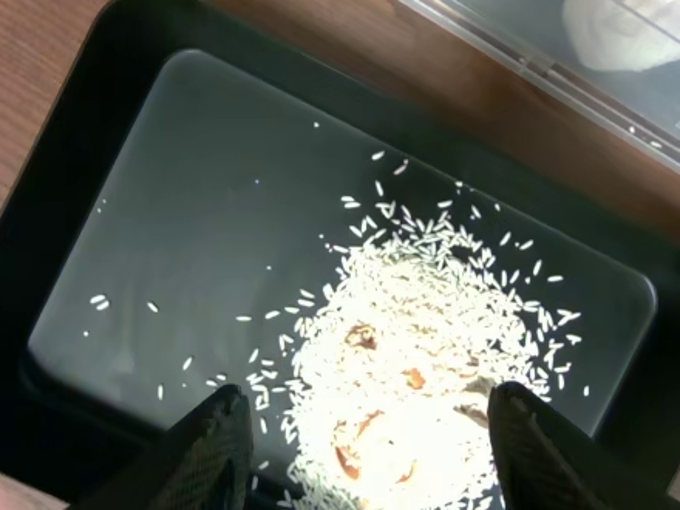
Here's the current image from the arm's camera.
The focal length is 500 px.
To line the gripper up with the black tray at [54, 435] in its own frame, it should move 12.9 cm to the left and 9.5 cm down.
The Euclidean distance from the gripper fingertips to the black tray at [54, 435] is 17.8 cm.
